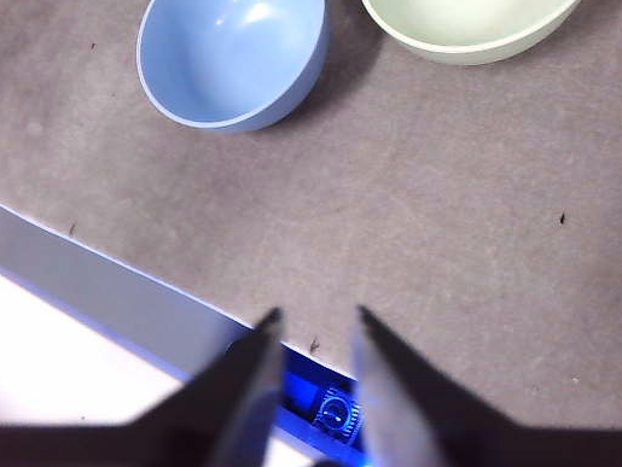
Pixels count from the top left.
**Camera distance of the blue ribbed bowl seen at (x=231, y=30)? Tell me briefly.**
Its depth is about 40.5 cm.

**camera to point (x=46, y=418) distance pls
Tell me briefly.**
About 41.8 cm.

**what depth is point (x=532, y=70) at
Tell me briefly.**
About 32.5 cm.

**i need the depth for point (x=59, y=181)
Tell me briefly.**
44.3 cm or so.

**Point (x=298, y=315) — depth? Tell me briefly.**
Its depth is about 34.9 cm.

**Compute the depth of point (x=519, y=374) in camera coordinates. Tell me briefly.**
The camera is 29.6 cm from point (x=519, y=374).

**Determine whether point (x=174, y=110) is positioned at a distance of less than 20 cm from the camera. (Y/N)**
N

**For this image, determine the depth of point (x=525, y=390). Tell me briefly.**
Maybe 29.3 cm.

